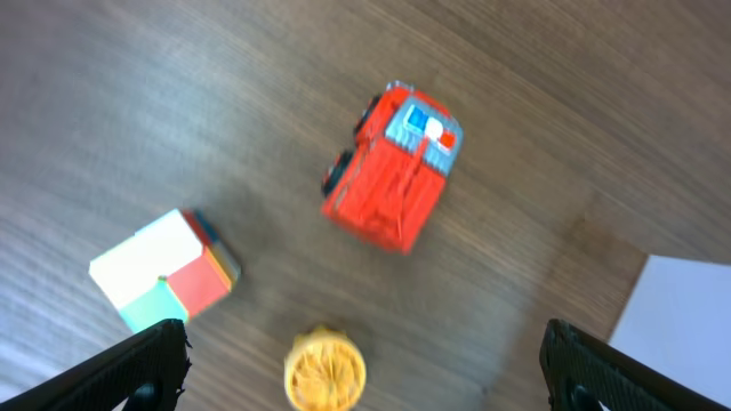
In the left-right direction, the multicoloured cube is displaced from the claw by 10 cm to the left.
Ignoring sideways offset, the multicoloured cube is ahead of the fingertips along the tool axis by 8 cm.
